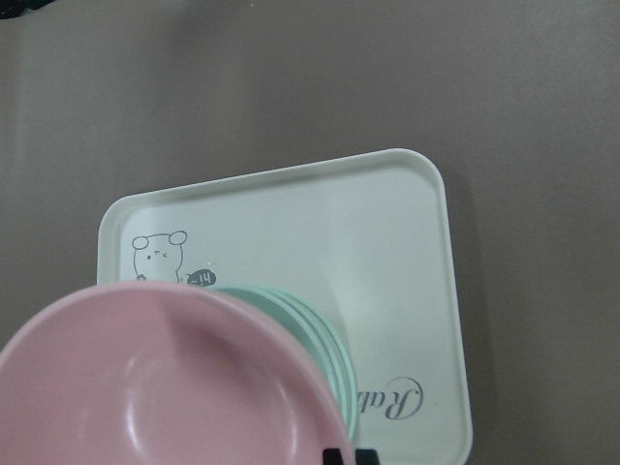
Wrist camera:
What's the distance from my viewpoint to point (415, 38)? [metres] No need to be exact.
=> 0.34m
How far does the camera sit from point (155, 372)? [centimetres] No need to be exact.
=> 21cm
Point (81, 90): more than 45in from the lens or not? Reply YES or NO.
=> NO
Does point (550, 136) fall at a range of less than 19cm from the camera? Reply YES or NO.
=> NO
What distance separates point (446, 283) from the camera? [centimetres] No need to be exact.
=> 30cm
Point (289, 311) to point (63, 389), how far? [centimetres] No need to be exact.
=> 13cm
